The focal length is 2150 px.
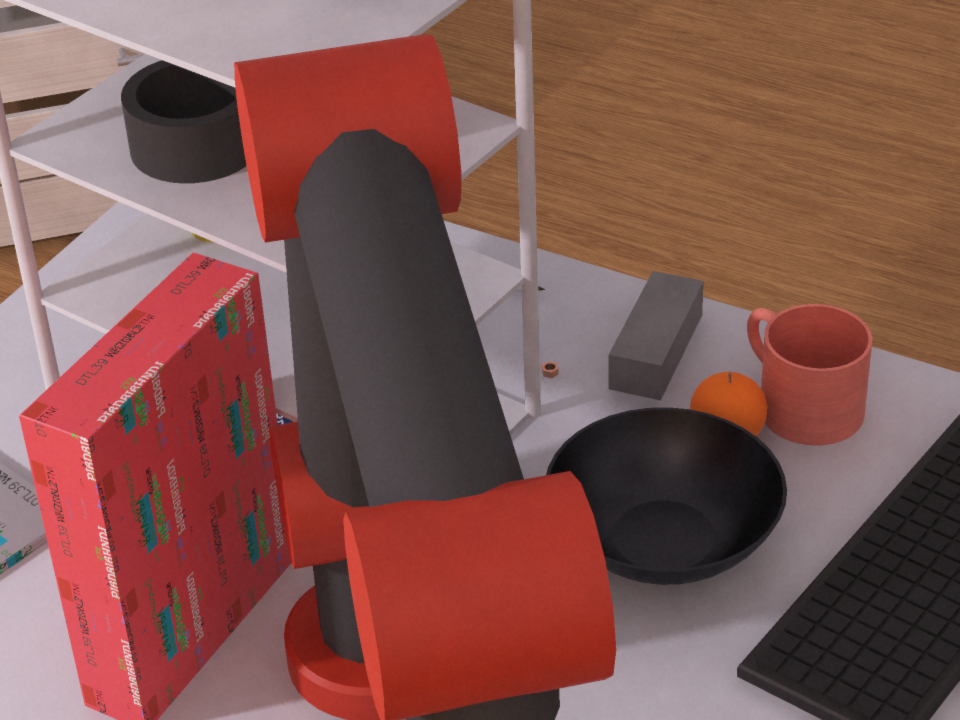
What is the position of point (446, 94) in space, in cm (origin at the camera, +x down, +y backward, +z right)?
(-13.7, -111.1, -1.7)

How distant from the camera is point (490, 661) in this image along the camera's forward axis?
3.077 feet

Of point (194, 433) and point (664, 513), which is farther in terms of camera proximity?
point (664, 513)

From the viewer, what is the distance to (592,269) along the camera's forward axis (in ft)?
6.266

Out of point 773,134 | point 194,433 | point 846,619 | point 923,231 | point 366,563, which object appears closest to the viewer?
point 366,563

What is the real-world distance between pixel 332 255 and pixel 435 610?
22.0 centimetres

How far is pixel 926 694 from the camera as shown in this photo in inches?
58.79

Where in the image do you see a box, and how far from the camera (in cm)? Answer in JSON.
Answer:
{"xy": [161, 486], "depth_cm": 143.2}

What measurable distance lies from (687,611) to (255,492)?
12.95 inches

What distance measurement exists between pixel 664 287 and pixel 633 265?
1151 mm

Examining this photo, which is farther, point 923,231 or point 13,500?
point 923,231

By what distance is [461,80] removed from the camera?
11.024 ft

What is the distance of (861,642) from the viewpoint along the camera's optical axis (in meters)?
1.529

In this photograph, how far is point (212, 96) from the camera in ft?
5.218

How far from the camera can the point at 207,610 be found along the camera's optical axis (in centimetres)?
153.8

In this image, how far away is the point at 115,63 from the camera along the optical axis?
2.892 meters

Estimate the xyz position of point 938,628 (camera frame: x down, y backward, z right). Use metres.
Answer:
(0.192, -1.537, 0.328)

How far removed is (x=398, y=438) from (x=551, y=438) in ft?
2.459
